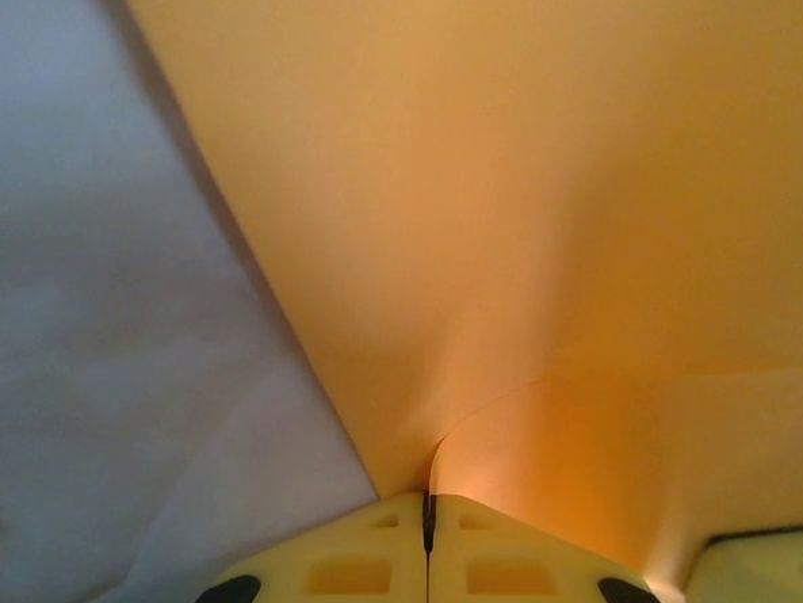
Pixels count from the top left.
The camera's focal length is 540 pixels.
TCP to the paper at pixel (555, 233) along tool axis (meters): 0.007
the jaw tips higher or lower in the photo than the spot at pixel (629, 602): higher
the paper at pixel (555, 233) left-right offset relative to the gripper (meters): right: 0.018
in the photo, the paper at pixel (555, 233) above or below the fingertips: above
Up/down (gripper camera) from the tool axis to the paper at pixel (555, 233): up
